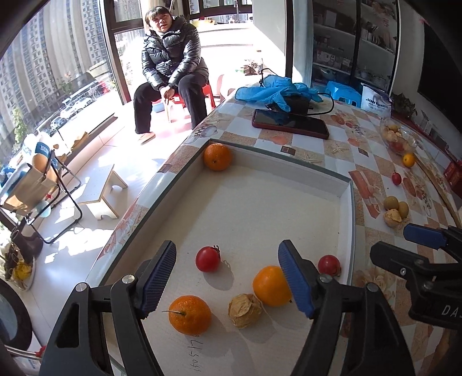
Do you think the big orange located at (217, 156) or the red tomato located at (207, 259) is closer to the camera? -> red tomato
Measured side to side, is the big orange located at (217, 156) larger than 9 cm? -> no
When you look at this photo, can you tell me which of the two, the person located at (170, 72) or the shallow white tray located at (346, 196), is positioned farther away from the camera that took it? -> person
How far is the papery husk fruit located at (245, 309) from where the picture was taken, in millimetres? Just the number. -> 117
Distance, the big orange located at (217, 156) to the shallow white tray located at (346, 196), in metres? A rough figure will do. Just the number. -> 0.18
